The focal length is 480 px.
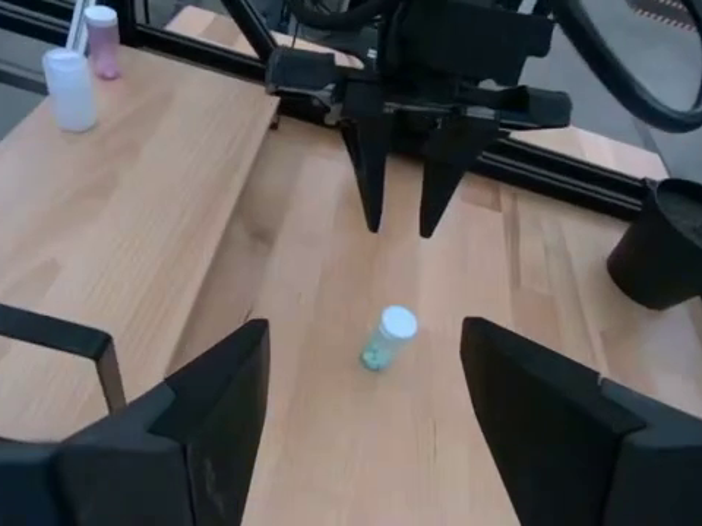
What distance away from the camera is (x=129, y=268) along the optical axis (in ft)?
1.09

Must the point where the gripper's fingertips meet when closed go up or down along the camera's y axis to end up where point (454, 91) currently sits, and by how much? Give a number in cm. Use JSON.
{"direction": "up", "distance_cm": 11.7}

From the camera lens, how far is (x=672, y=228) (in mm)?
458

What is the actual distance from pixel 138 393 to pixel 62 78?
26.6 centimetres

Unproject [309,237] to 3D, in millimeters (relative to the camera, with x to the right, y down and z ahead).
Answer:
(-41, -25, 459)

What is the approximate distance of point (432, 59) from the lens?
23.6 cm

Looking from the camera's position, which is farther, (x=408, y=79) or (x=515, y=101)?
(x=515, y=101)

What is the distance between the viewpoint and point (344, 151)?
1.833ft

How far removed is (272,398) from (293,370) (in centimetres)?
2.8

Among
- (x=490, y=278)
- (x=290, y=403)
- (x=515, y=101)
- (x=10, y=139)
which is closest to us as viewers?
(x=515, y=101)

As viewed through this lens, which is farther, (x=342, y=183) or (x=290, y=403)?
(x=342, y=183)

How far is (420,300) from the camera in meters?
0.45

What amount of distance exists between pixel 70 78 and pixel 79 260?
159mm

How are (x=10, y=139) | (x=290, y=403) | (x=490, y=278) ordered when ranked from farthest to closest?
(x=490, y=278) > (x=10, y=139) > (x=290, y=403)

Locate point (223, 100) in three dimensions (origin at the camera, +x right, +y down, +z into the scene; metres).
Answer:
(-0.134, -0.171, 0.486)

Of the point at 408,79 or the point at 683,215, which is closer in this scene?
the point at 408,79

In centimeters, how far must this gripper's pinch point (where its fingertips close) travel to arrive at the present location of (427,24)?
18.2

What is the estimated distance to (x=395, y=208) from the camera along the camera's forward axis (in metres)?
0.52

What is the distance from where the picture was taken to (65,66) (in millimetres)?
364

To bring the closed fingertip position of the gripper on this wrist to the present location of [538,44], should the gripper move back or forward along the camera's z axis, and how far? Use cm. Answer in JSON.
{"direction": "forward", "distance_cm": 11.4}

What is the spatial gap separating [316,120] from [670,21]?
4.56 m

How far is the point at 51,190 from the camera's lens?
0.36m

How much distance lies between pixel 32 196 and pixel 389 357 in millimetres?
299

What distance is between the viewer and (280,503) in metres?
0.31

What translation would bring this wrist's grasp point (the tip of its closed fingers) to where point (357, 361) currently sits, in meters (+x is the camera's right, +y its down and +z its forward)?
(-0.001, 0.063, 0.278)

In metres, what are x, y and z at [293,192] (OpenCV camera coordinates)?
(-0.061, -0.074, 0.492)

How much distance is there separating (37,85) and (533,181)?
6.268 feet
